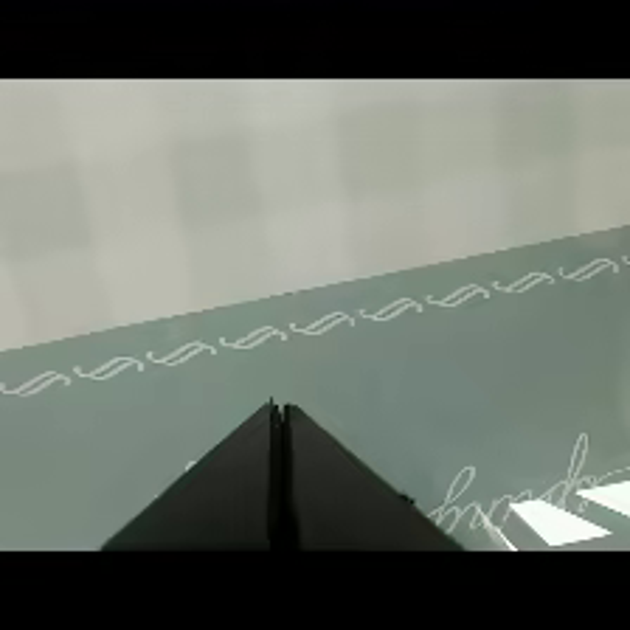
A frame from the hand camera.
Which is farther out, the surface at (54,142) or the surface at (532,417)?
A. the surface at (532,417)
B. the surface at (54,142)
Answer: A.
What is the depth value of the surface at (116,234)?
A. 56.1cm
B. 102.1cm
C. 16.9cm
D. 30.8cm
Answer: D.
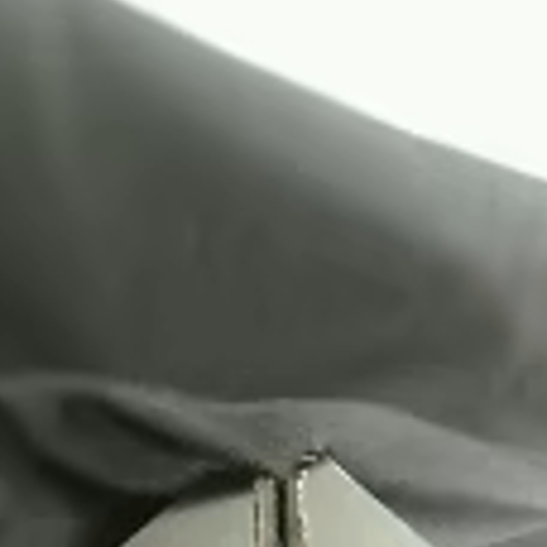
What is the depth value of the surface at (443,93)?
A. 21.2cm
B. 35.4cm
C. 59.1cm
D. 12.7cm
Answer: B.
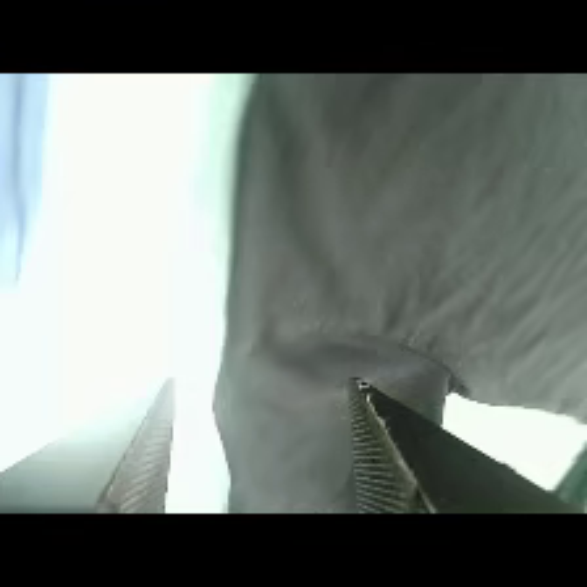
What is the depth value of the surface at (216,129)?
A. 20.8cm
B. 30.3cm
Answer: A.
